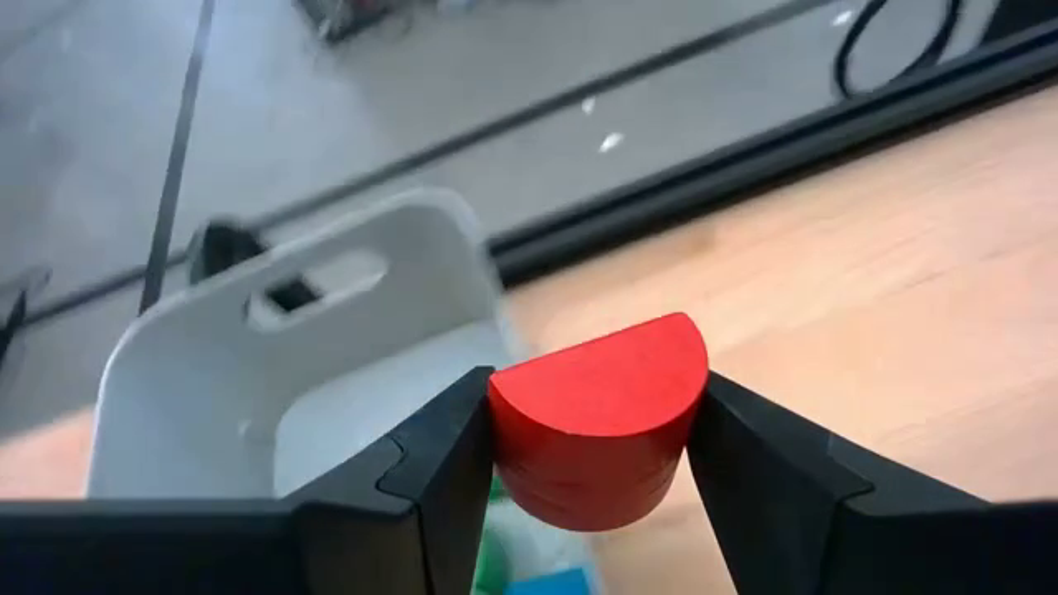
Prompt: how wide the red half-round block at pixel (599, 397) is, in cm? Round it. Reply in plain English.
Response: I'd say 4 centimetres.

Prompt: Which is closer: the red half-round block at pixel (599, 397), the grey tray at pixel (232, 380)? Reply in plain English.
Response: The red half-round block sits closer.

